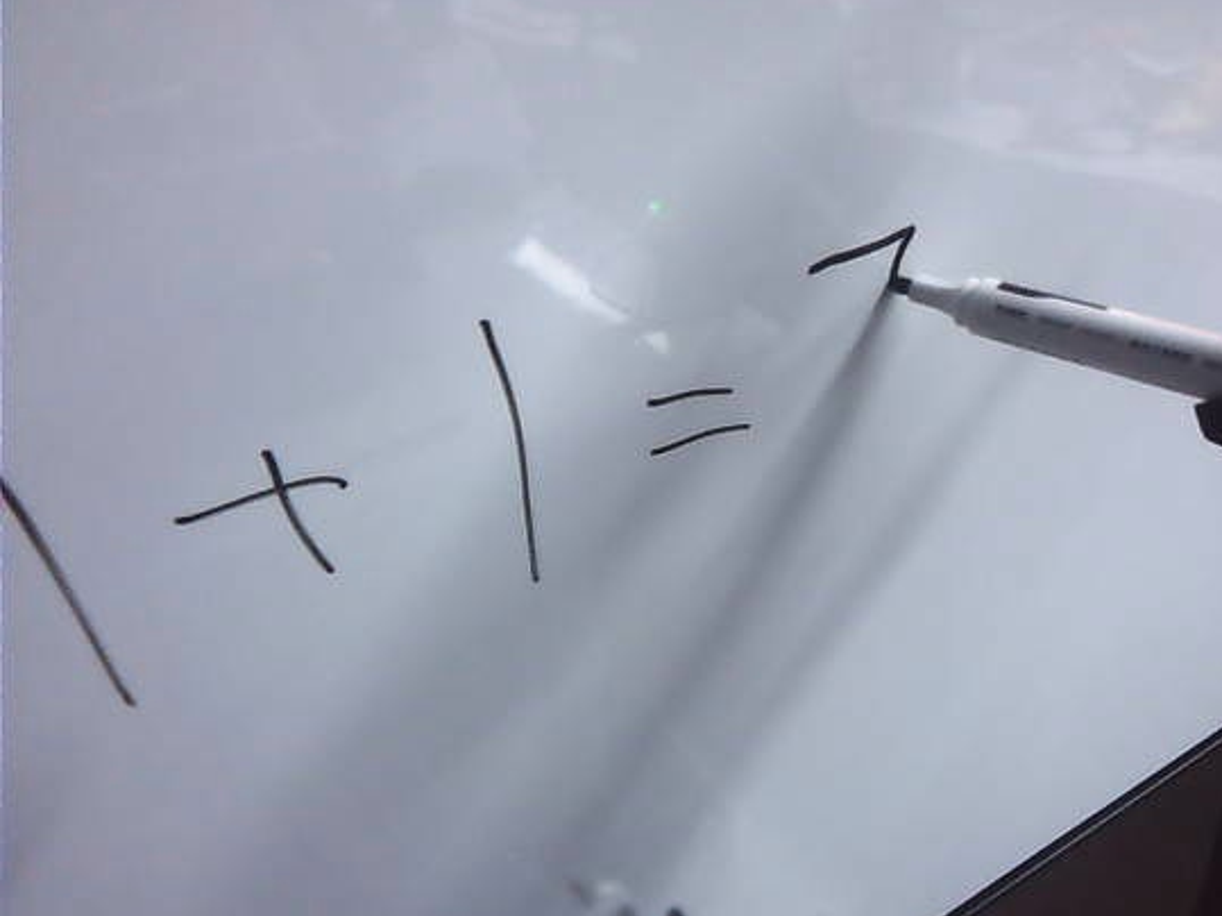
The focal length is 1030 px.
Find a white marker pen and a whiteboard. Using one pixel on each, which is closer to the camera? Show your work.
White marker pen: pixel (1195, 363), depth ~ 24.1 cm
Whiteboard: pixel (833, 654), depth ~ 35.0 cm
Compare the depths: 24.1 < 35.0
Closer to the camera: white marker pen
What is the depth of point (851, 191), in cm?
26.4
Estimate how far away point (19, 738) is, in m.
0.212
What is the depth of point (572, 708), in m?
0.294
